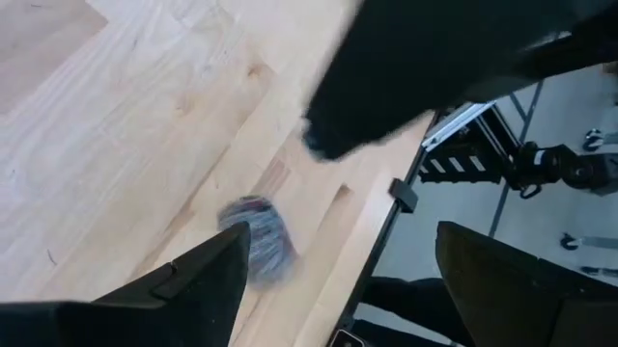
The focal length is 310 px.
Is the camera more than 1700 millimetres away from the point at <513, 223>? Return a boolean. True
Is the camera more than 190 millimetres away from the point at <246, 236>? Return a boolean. False
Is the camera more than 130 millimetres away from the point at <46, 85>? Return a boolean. True
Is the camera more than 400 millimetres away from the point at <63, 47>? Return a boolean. False
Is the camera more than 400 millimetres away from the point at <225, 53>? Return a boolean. False
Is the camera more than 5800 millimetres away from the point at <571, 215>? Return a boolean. False
